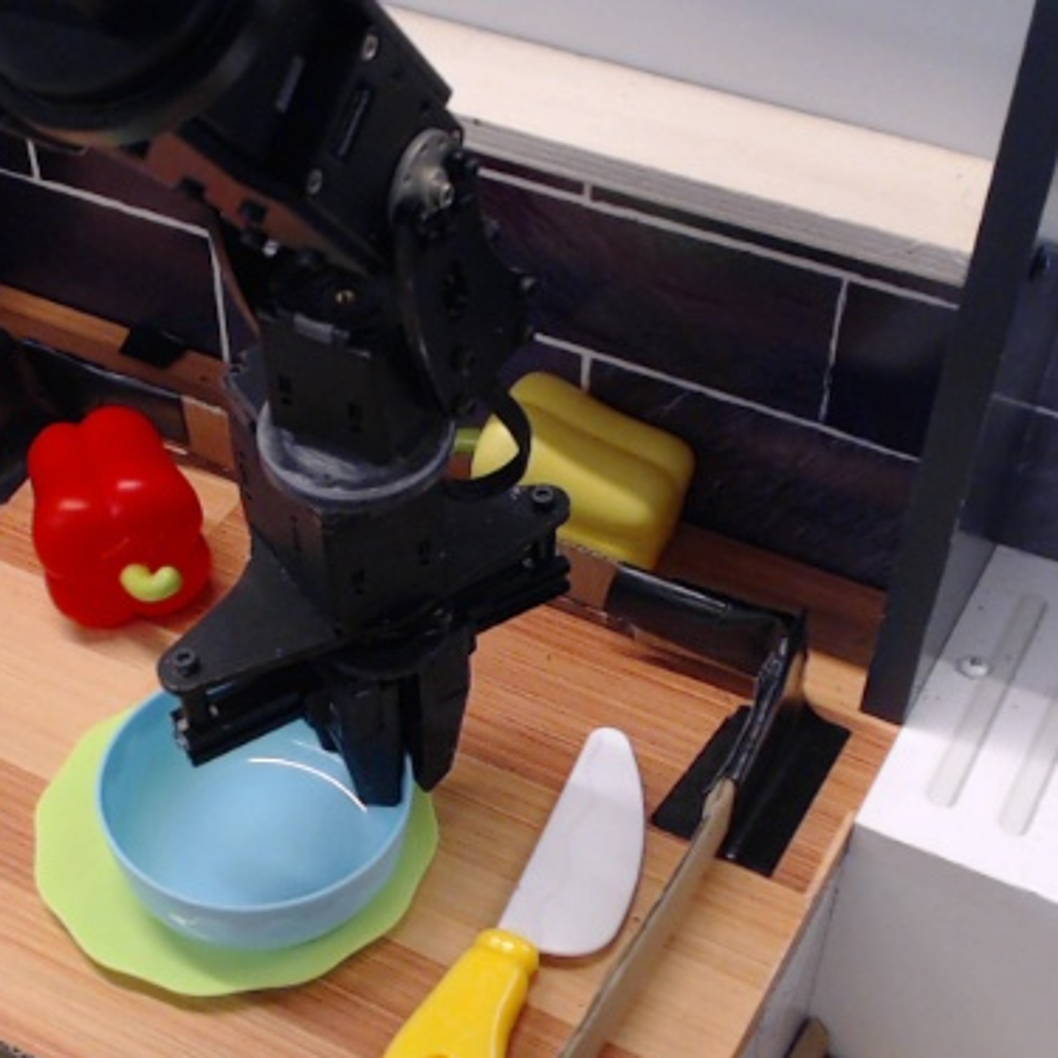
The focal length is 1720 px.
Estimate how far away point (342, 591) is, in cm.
36.0
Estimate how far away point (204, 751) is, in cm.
38.1
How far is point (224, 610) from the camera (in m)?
0.38
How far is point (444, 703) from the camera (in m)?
0.40
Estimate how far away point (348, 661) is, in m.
0.38
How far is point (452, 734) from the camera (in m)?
0.41
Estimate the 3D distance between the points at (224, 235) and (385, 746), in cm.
13.4
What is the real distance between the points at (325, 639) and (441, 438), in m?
0.05
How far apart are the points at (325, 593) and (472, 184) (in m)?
0.10
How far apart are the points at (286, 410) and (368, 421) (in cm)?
2.0
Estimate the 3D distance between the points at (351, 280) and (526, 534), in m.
0.09
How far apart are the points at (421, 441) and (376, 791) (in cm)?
10.5
